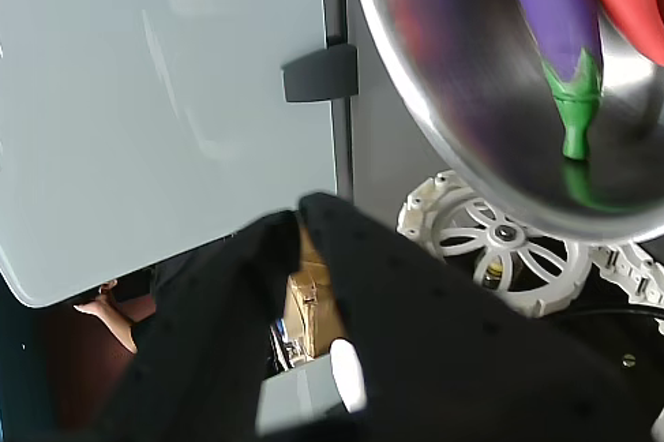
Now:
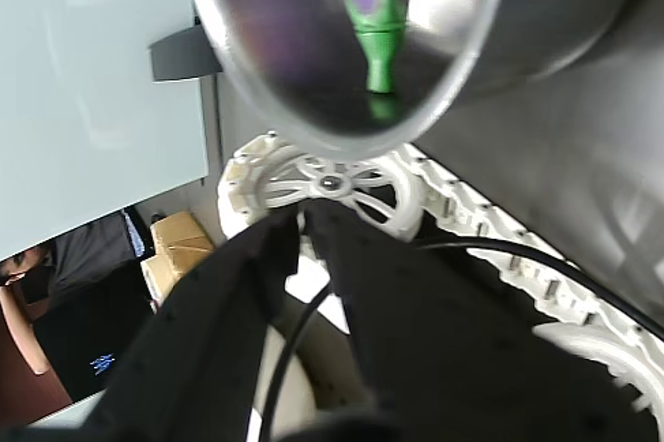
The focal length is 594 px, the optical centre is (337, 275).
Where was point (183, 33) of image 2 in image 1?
[318, 55]
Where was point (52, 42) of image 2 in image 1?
[179, 59]
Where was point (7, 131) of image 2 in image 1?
[130, 149]
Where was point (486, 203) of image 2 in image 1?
[649, 260]
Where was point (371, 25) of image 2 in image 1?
[570, 94]
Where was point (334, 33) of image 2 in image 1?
[518, 88]
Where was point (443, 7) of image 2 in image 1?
[624, 71]
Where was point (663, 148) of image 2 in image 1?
out of view
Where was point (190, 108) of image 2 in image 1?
[320, 128]
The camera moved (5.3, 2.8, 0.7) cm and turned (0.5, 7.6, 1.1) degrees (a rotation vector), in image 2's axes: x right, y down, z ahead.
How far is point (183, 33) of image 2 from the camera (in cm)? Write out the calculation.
Same point in image 1: (318, 55)
Lens distortion: too large to triangulate
Estimated depth ≈ 48.7 cm
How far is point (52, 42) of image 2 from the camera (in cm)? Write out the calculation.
Same point in image 1: (179, 59)
Lens distortion: too large to triangulate
Estimated depth ≈ 42.8 cm
